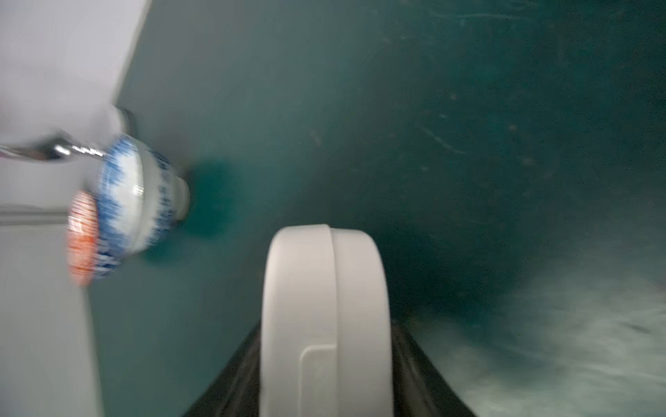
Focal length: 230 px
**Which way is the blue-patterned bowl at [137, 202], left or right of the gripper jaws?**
Left, that's it.

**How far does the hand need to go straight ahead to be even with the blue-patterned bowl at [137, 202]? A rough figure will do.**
13 cm or so.

